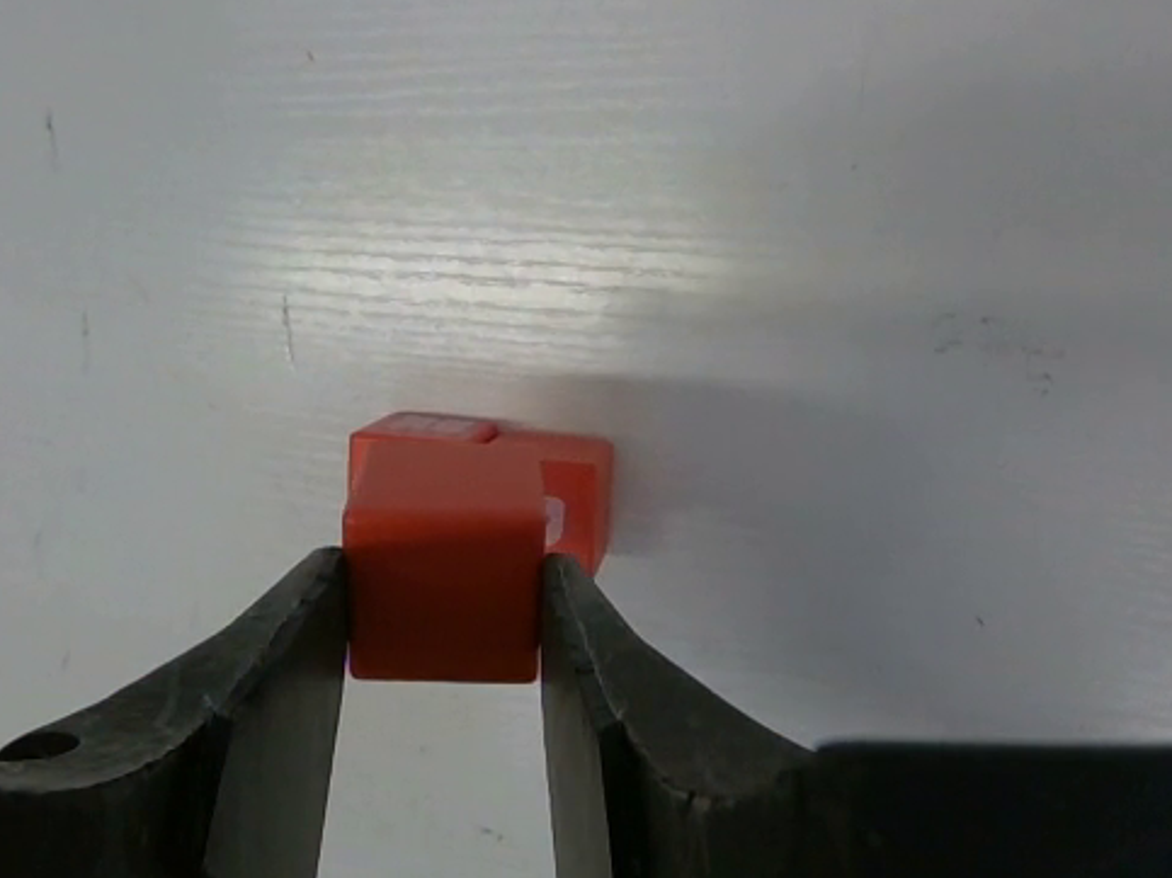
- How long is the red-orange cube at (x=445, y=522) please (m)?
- Roughly 0.04 meters
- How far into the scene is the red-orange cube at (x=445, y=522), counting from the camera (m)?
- Roughly 0.14 meters
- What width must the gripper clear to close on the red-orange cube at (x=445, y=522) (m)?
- Roughly 0.03 meters
